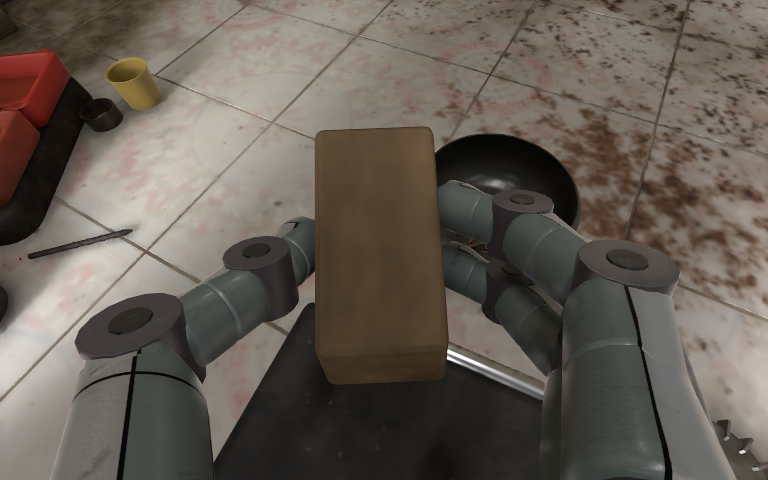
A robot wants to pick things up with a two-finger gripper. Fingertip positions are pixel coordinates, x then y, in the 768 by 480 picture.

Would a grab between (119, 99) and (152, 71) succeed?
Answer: Yes

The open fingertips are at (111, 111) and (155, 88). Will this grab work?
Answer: No

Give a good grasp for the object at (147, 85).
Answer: [[111, 95], [159, 74]]

